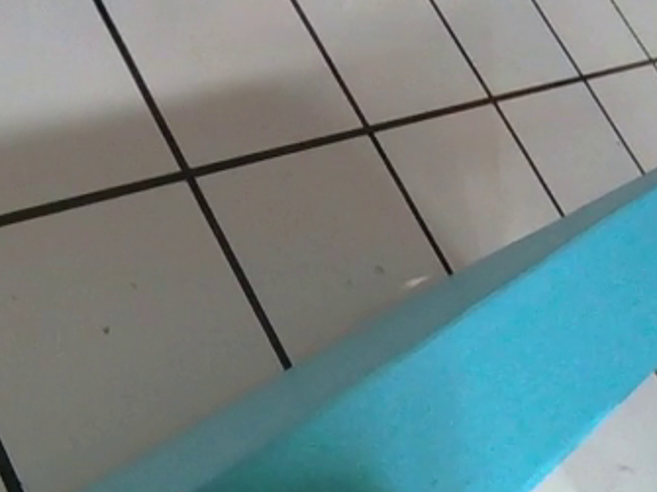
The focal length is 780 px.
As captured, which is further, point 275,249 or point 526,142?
point 526,142

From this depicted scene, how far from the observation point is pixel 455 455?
0.109m

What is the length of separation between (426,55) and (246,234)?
0.168 m

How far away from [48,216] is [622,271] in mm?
167

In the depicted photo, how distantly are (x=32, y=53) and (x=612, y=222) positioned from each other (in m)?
0.197

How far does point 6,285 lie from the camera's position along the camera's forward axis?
219 millimetres

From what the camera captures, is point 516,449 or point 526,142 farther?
point 526,142

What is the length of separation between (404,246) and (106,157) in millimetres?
129

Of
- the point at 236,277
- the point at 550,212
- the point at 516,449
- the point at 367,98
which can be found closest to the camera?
the point at 516,449

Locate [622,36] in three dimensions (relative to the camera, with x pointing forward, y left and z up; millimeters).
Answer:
(544, -197, 141)

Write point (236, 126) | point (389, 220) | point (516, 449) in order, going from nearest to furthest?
point (516, 449) < point (236, 126) < point (389, 220)

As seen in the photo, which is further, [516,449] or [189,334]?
[189,334]

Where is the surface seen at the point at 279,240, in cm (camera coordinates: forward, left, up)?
(28.7, 1.9, 0.2)

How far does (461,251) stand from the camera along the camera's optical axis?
1.133ft

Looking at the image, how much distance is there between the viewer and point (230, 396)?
0.247 meters

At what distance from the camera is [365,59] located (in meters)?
0.367

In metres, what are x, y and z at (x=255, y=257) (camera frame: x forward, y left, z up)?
(0.278, 0.026, -0.004)

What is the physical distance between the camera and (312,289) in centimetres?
28.7

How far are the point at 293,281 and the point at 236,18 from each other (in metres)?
0.121

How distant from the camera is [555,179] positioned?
0.415m

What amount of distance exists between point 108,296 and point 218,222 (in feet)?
0.177

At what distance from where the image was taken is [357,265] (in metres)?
0.305

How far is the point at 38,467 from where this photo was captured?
0.662ft
